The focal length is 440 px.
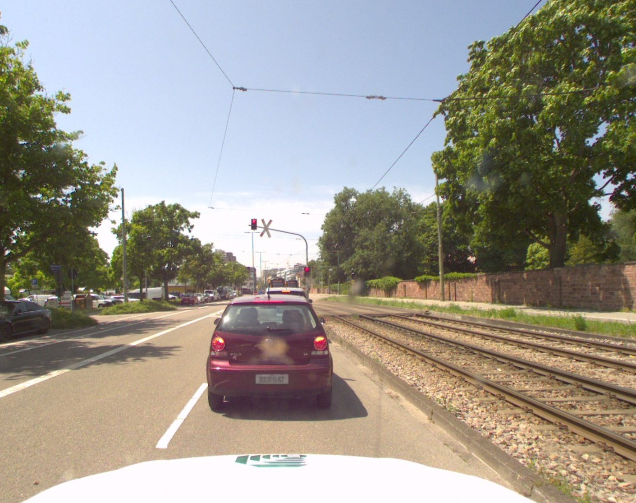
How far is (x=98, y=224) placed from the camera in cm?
2133

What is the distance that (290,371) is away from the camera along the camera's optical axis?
16.6ft

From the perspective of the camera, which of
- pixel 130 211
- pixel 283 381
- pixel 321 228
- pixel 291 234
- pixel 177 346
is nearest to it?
pixel 283 381

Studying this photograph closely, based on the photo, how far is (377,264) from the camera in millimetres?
68358

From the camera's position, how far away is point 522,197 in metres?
22.6

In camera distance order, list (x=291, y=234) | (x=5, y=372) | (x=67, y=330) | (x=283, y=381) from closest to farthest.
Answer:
1. (x=283, y=381)
2. (x=5, y=372)
3. (x=67, y=330)
4. (x=291, y=234)

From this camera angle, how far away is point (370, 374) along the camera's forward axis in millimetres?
8094

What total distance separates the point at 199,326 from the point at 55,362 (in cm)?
961

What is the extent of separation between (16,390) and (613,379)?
31.4ft

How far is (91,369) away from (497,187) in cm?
1975

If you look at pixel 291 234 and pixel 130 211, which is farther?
pixel 130 211

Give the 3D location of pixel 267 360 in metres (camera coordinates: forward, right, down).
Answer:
(5.17, -0.64, 1.31)

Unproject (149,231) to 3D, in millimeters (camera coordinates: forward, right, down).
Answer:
(41102, -16549, -1920)

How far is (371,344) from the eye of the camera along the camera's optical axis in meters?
12.0

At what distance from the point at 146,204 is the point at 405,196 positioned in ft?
147

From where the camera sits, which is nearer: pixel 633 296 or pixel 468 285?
pixel 633 296

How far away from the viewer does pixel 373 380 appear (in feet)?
24.4

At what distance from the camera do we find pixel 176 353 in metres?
10.4

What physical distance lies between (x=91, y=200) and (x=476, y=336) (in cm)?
1930

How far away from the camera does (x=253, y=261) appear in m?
64.9

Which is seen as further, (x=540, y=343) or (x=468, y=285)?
(x=468, y=285)

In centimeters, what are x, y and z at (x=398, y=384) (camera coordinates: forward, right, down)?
(679, 120, 203)

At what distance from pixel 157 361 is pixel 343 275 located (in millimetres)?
68934
